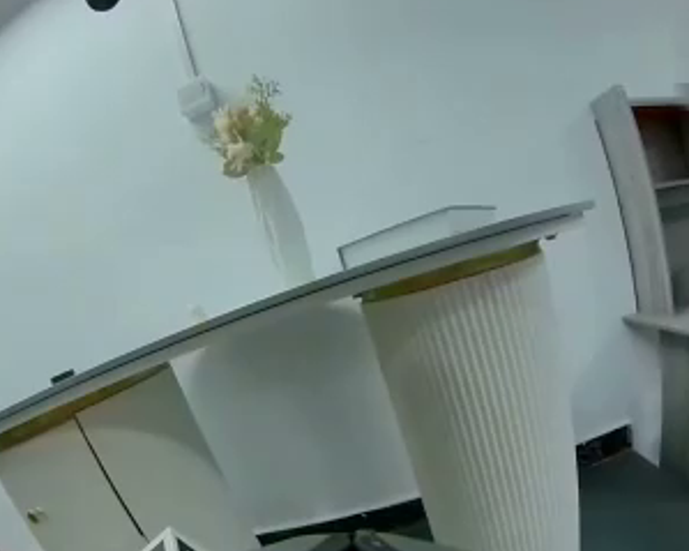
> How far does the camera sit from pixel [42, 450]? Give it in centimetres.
38.1 centimetres from the camera.
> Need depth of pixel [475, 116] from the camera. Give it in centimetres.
Roughly 88.1 centimetres from the viewpoint.
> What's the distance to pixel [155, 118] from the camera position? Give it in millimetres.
It's 917 millimetres away.
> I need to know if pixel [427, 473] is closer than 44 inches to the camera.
yes
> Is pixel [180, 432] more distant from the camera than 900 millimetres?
no
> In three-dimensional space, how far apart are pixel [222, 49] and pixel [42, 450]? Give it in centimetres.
Approximately 102.0 centimetres.
